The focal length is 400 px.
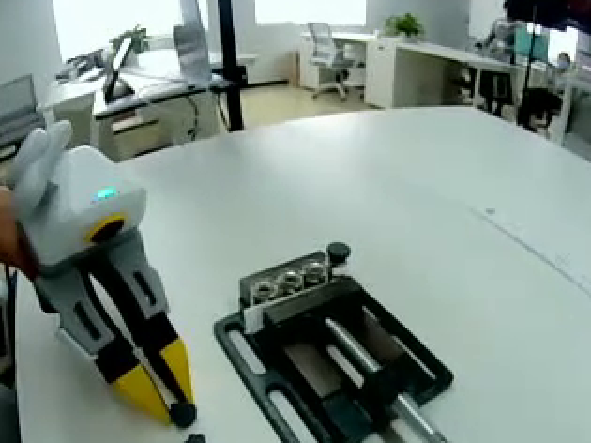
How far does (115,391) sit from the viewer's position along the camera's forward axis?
26.5 cm

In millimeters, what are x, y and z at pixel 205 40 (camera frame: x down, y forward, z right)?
(-378, 738, -171)

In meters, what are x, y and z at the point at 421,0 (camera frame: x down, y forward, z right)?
(-3.200, 4.788, 1.733)

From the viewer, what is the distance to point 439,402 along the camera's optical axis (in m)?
0.260

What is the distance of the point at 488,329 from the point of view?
0.326 meters

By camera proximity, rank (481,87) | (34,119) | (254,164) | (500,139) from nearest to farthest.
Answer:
(254,164), (500,139), (34,119), (481,87)

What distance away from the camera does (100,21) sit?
3545mm

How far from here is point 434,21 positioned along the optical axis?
16.322 feet

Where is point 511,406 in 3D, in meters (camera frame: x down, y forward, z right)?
(0.133, 0.253, 0.173)

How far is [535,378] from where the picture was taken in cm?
27.6

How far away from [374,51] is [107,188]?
12.973 ft

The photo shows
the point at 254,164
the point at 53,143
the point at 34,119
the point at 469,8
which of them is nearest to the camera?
the point at 53,143

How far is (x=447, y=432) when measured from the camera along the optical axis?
237 mm

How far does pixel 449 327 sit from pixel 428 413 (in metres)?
0.098

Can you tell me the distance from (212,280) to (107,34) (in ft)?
14.230

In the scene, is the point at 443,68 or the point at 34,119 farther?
the point at 443,68

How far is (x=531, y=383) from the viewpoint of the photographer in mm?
271

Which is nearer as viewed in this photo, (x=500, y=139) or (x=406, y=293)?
(x=406, y=293)

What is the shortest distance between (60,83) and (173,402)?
3412 millimetres

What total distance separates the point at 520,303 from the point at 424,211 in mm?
190

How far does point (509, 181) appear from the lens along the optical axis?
0.637 m

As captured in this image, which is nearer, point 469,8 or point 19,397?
point 19,397

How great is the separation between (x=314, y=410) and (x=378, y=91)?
390.7cm
